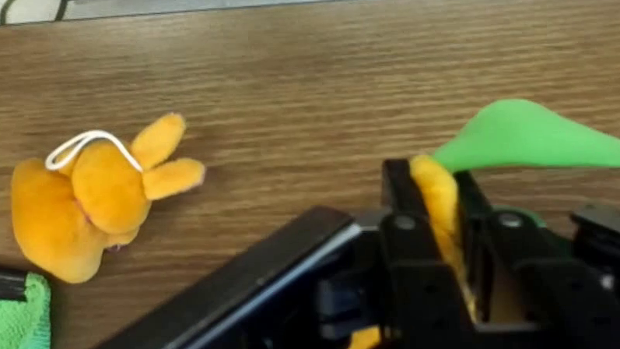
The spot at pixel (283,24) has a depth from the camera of 11 inches.
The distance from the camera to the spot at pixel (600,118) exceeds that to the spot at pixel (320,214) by 5 inches.
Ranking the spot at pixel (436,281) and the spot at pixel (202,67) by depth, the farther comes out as the spot at pixel (202,67).
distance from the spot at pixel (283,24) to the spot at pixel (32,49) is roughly 5 inches
